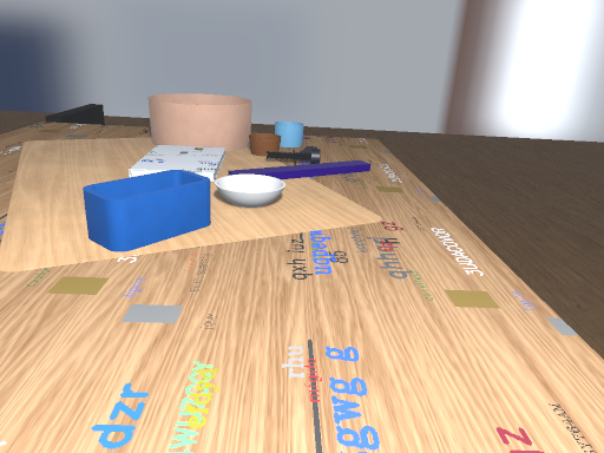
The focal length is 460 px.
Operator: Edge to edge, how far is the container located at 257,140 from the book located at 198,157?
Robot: 51 mm
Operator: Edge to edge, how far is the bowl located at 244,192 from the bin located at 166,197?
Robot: 39 mm
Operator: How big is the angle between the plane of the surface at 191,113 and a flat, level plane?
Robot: 89°
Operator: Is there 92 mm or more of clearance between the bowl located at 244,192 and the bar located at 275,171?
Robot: No
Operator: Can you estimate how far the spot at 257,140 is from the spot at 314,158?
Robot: 125 mm
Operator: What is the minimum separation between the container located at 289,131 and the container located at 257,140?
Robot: 50 mm
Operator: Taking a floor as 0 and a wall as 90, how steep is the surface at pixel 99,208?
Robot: 90°
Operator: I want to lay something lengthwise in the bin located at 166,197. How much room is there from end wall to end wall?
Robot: 109 mm
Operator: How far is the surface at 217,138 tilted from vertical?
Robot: 2°
